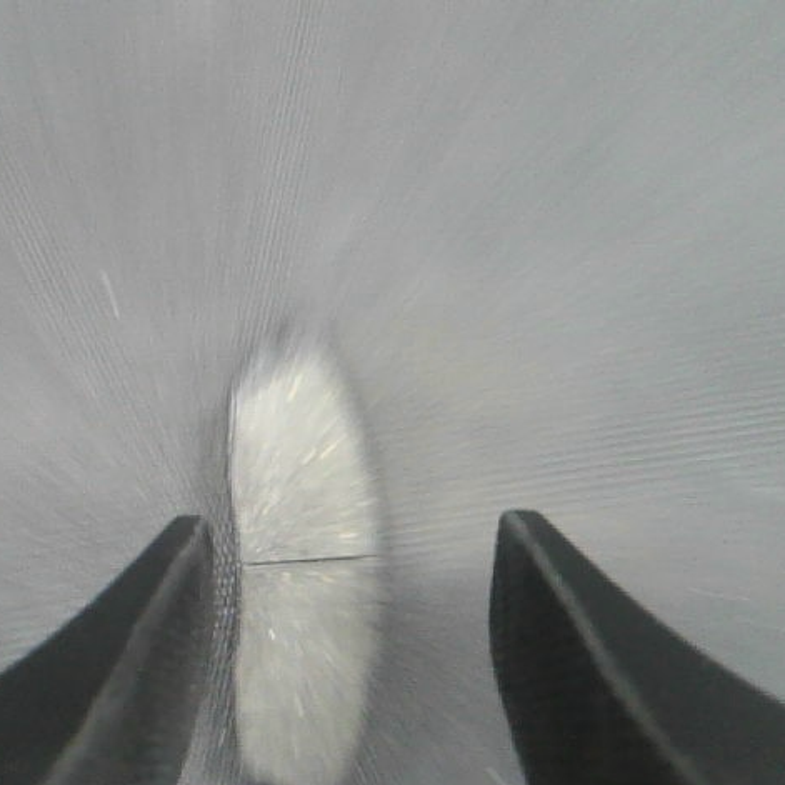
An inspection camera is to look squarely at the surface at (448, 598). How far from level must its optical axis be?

90 deg

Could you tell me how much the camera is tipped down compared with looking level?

81 deg

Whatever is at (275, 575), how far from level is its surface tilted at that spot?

8 deg

